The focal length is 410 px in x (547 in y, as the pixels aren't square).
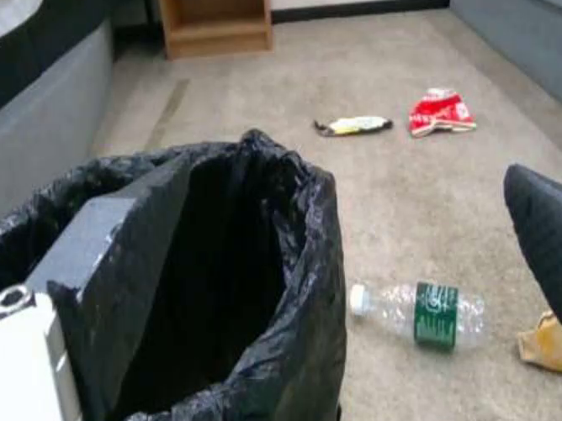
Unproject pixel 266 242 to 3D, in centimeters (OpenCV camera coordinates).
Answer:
(-1.3, 2.2, 38.7)

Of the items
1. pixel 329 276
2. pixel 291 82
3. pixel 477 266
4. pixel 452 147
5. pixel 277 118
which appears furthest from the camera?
pixel 291 82

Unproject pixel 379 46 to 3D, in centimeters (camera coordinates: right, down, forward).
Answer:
(37.3, -46.8, 150.2)

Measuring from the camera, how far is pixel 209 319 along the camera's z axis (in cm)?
44.6

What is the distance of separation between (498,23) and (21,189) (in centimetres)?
140.6

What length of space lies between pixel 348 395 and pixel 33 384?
48.9 centimetres

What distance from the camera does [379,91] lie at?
120.2 cm

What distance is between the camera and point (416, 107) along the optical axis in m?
1.002

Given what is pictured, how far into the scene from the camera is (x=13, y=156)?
2.540 feet

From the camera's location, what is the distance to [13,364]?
2.99 inches

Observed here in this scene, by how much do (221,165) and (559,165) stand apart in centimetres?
79.2

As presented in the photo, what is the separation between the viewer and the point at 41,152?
0.857 meters

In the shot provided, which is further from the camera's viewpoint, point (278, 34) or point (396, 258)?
point (278, 34)

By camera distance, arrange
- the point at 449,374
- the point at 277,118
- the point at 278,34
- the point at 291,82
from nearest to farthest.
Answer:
the point at 449,374
the point at 277,118
the point at 291,82
the point at 278,34

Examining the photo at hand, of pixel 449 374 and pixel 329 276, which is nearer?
pixel 329 276

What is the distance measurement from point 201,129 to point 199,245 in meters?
0.745

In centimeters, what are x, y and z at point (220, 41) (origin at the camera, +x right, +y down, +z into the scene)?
(-22.9, -49.2, 157.4)

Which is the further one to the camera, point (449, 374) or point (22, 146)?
point (22, 146)

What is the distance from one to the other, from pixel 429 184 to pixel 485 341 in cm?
33.3

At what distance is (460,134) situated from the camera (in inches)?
38.13

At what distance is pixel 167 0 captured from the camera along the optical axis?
1548mm

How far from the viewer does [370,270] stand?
67.4cm

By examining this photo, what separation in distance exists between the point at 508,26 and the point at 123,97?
49.83 inches
